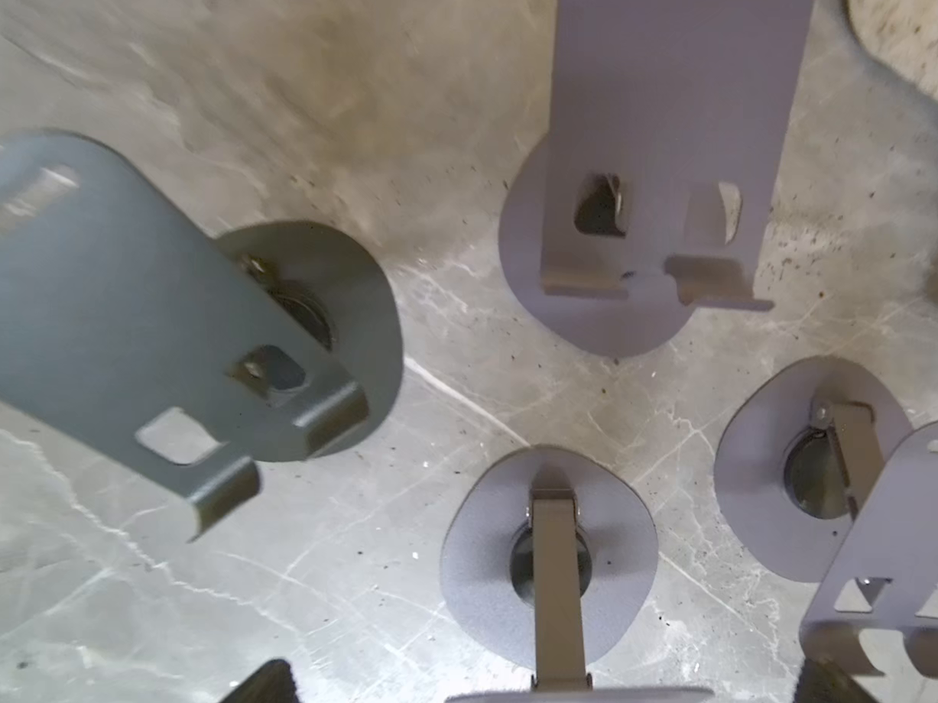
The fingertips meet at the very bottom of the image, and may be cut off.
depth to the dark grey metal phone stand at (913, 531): 15.2 centimeters
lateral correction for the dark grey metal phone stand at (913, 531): Right
